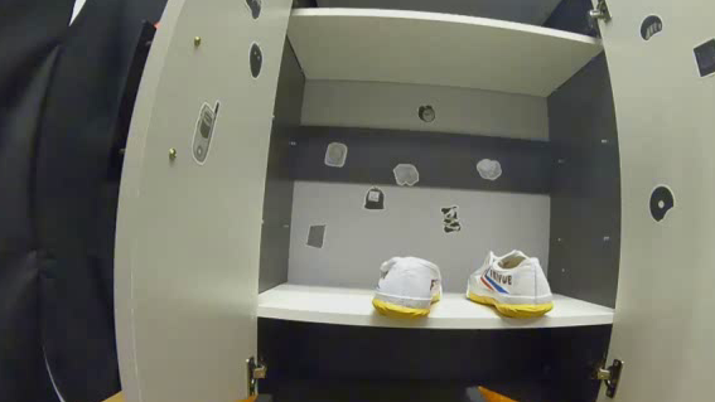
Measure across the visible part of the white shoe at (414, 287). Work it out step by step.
Actual span ≈ 7.3 cm
Edges: (376, 287), (440, 287)
Span in pixels = 440 − 376 = 64 px
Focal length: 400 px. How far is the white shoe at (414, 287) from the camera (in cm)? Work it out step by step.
Distance = focal length × actual span / span in pixels = 400 × 7.3 / 64 = 45.6 cm
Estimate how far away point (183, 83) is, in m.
0.250
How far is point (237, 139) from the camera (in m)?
0.376
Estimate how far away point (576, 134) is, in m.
0.604
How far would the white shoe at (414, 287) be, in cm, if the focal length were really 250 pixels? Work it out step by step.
Distance = focal length × actual span / span in pixels = 250 × 7.3 / 64 = 28.5 cm
